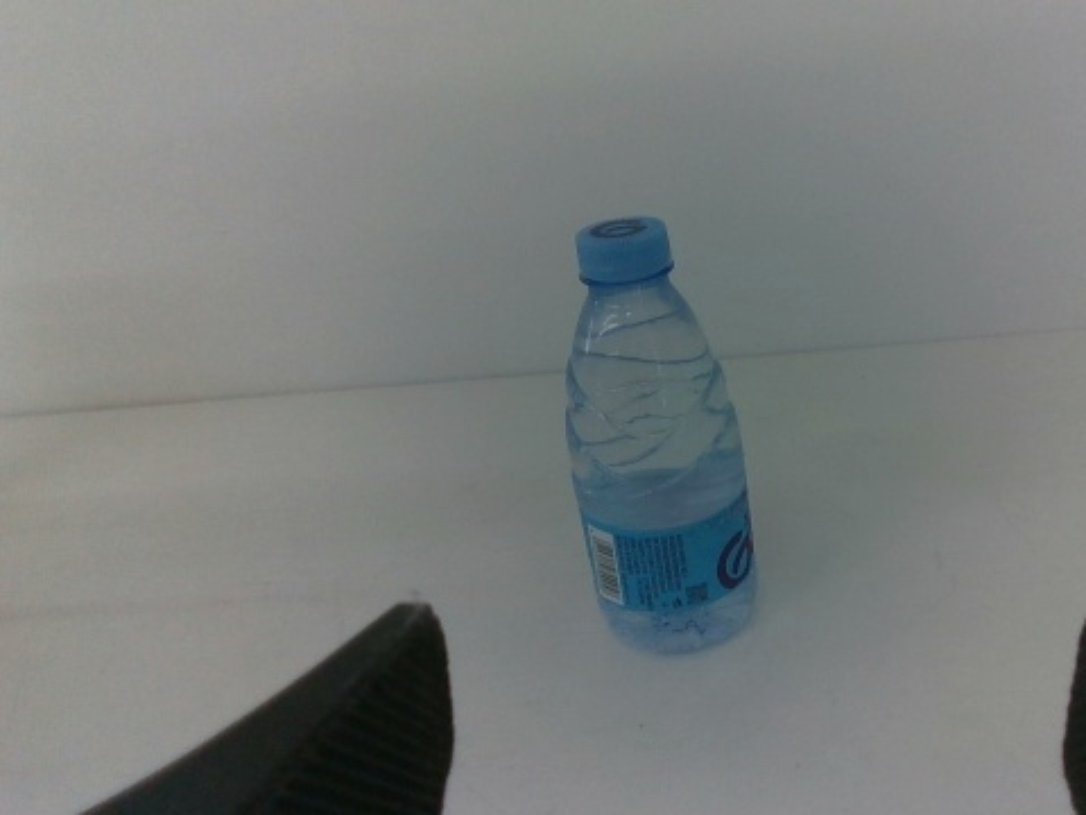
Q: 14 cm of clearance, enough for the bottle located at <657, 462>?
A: Yes.
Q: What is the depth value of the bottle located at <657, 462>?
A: Around 35.6 cm.
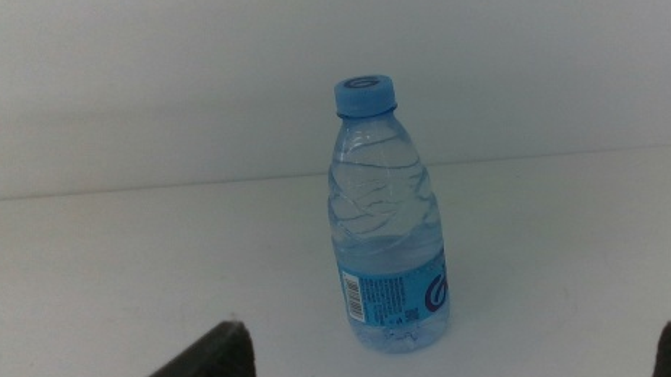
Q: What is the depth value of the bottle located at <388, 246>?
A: Around 35.8 cm.
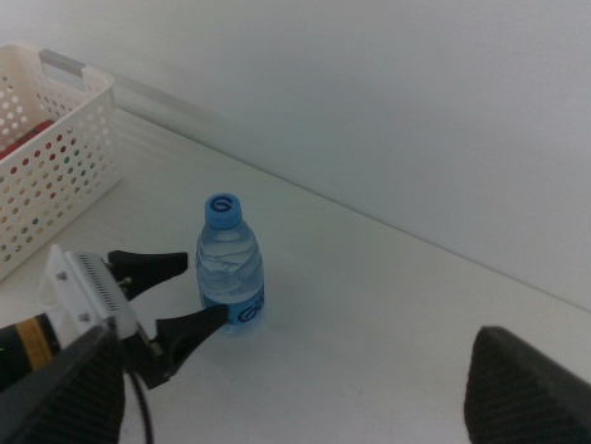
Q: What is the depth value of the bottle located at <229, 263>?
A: Around 51.4 cm.
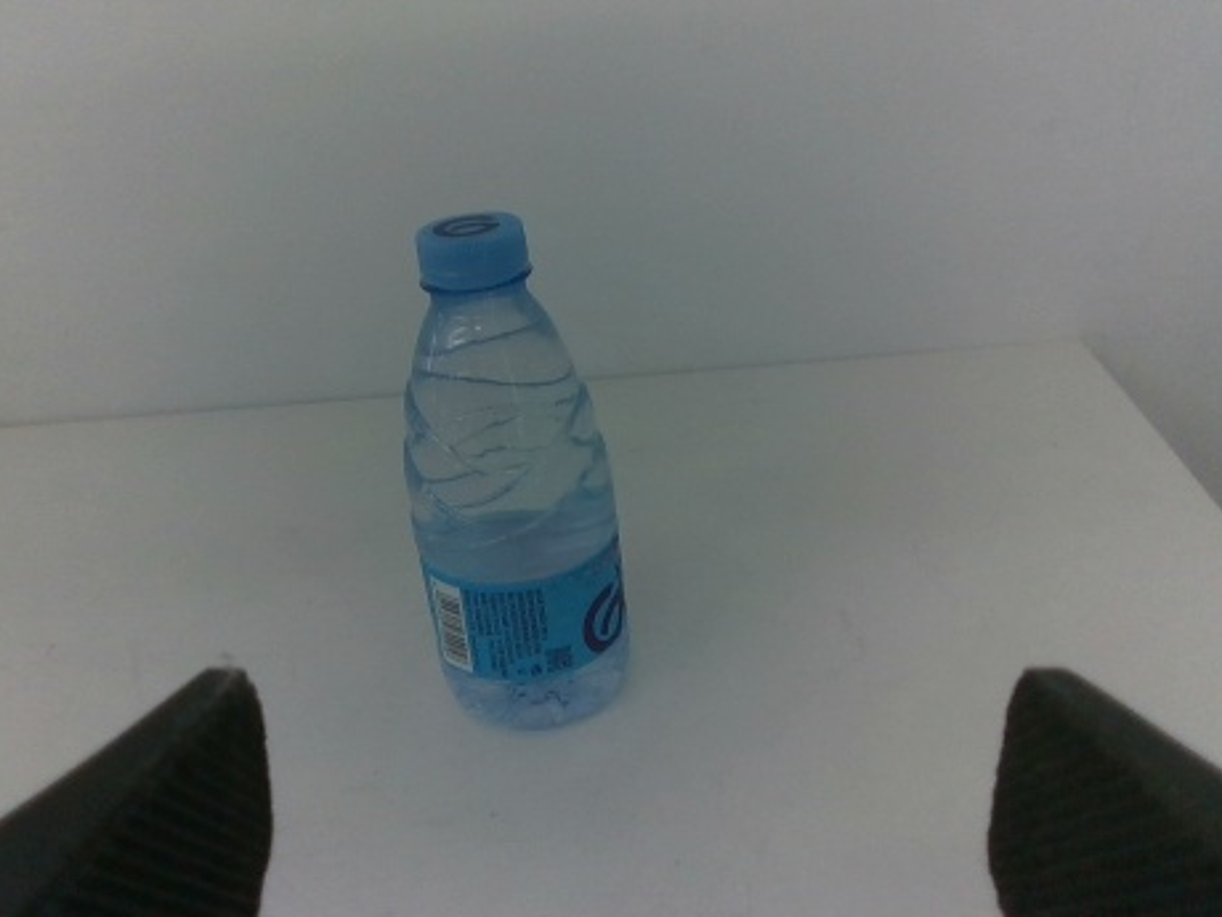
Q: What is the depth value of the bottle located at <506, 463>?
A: Around 35.2 cm.
